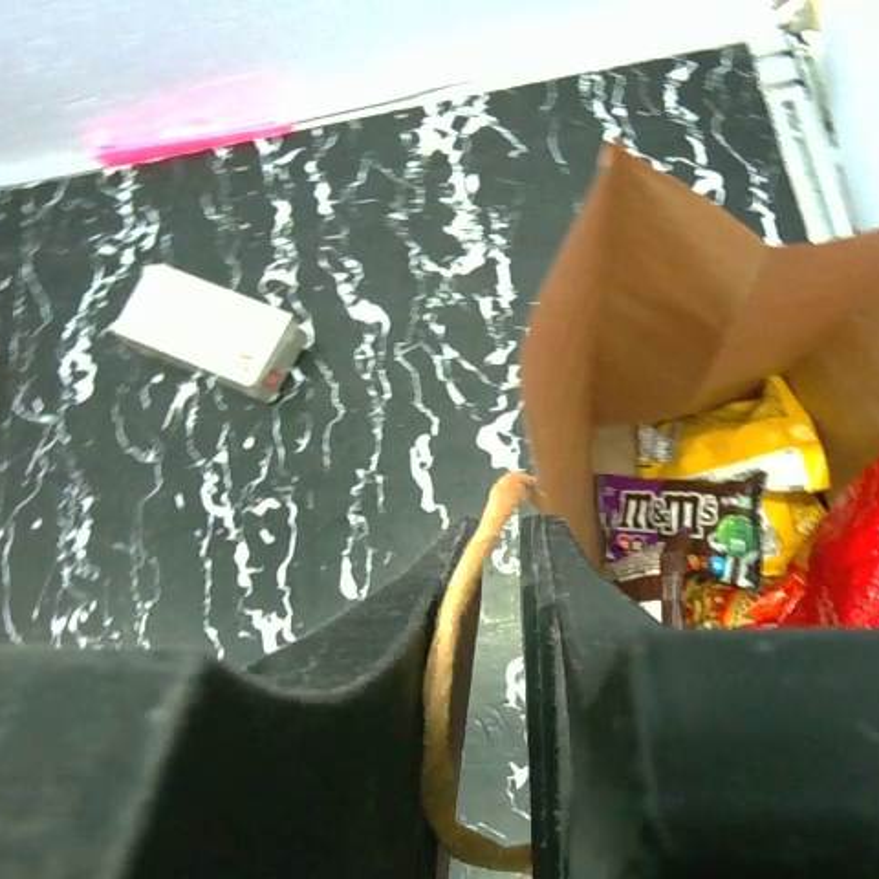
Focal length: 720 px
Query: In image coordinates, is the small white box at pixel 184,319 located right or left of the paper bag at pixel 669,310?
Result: Left
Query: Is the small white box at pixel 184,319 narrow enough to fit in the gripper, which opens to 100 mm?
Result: Yep
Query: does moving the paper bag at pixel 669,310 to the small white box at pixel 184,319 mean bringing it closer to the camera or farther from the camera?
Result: Farther
